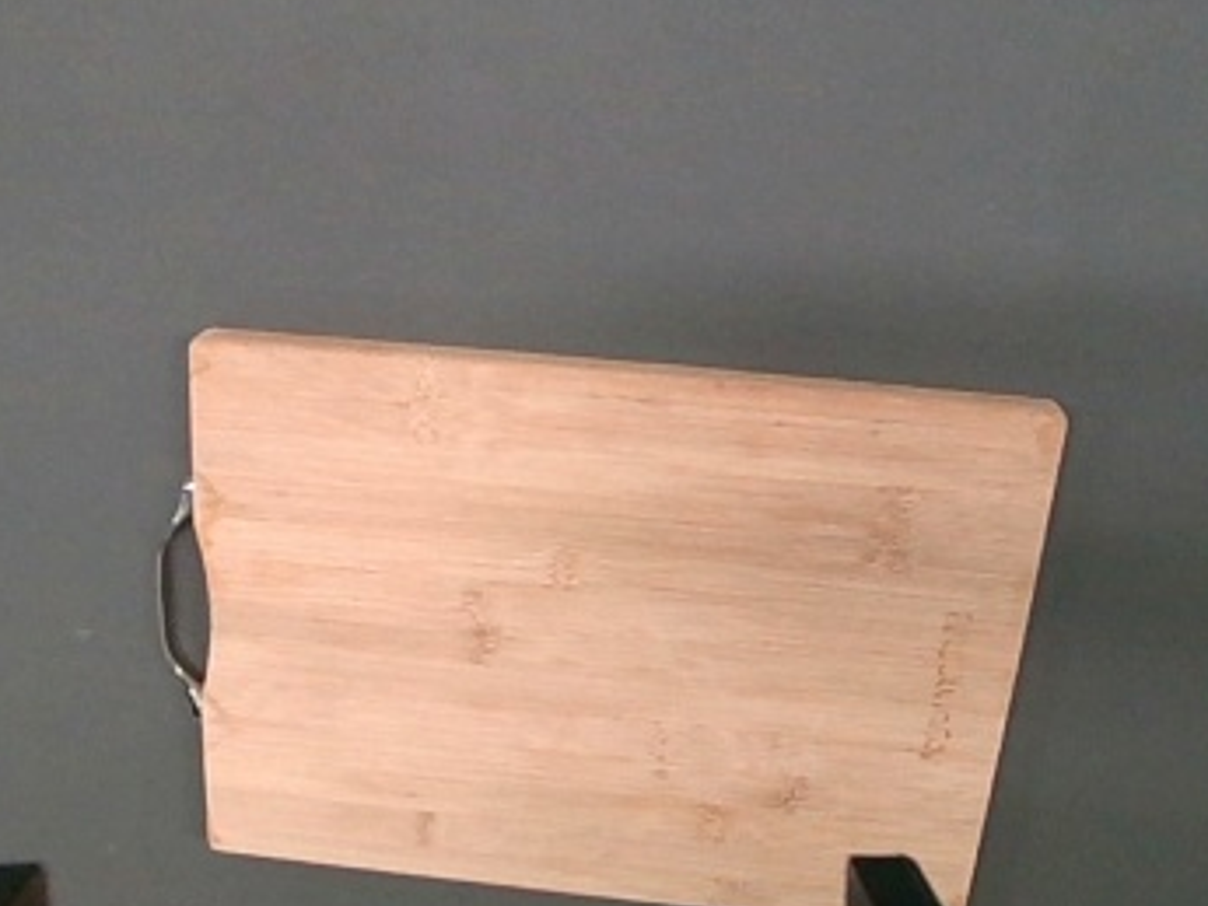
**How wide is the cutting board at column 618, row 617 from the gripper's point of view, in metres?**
About 0.325 metres.

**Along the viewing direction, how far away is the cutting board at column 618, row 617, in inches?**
About 21.3 inches.

